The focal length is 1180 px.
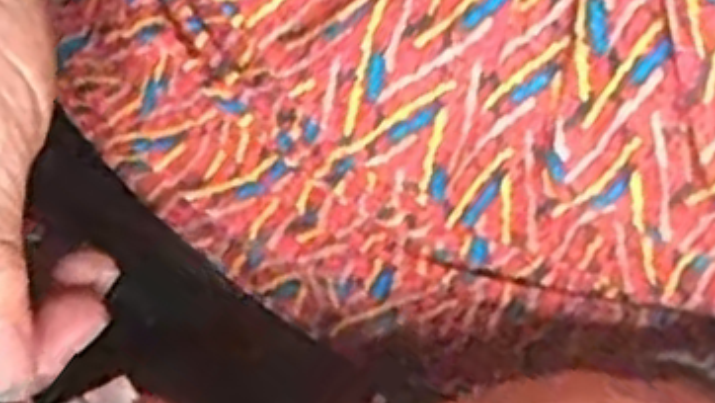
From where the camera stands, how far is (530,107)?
242mm

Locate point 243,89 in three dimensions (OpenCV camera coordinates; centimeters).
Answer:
(-2.7, -2.7, 27.9)

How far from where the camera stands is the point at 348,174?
0.273m

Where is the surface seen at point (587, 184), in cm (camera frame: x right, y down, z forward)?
(4.7, -0.4, 24.7)

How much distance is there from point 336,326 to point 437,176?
0.079 meters

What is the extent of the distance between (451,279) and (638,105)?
0.070 meters

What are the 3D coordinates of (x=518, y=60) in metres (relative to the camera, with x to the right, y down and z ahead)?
(0.031, -0.028, 0.232)

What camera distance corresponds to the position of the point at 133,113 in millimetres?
317

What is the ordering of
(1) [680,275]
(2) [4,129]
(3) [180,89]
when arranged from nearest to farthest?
(2) [4,129] → (1) [680,275] → (3) [180,89]

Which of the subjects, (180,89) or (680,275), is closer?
(680,275)

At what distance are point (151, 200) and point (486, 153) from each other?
0.120 m

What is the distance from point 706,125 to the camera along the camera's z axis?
21.8cm

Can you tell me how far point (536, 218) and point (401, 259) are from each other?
0.034 m

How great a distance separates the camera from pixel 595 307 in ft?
0.915

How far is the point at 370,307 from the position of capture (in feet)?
0.999

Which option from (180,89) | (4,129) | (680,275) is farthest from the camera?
(180,89)

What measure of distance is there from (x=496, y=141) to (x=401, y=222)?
0.109 ft

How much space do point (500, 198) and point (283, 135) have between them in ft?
0.172

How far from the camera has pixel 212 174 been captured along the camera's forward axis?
0.998 ft

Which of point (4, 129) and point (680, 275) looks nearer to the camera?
point (4, 129)

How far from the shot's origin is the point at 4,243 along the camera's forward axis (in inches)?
9.13

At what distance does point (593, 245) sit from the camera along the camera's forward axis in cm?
26.7
